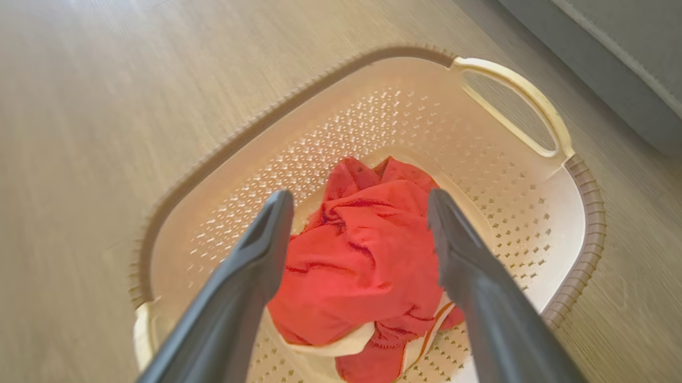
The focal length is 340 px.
What's the camera's distance to pixel (x=555, y=40), in mm? A rough figure will do. -> About 355mm.
What's the camera's distance to the basket @ (x=554, y=224), in mm? A rough figure will do. -> About 251mm.
What's the camera's distance to pixel (x=177, y=266), in mm? A rough figure will do. -> About 266mm.
